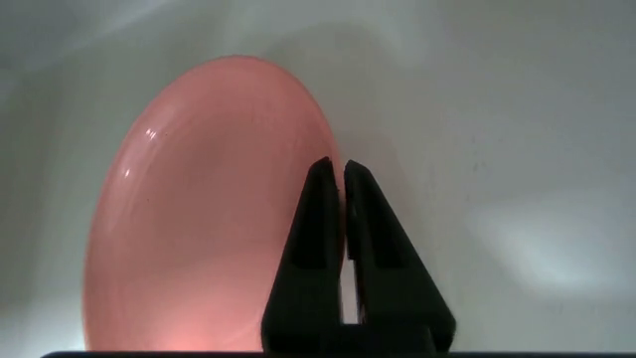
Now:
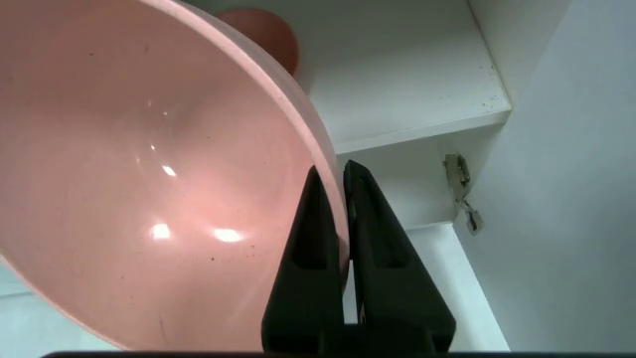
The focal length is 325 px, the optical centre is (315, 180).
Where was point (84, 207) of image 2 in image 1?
out of view
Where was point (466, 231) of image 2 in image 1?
out of view
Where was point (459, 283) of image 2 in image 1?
out of view
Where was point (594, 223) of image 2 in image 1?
out of view
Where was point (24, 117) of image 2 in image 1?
out of view
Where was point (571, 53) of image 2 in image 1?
out of view
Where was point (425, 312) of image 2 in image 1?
on the gripper
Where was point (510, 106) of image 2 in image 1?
out of view
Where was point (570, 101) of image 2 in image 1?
out of view
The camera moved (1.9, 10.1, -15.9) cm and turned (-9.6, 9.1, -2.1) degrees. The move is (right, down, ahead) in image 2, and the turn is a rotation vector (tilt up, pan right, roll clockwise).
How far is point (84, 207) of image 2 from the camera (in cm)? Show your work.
Same point in image 1: out of view, so can't triangulate
Estimated depth ≈ 14.8 cm
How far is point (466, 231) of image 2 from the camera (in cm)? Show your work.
Same point in image 1: out of view, so can't triangulate
Estimated depth ≈ 43.0 cm
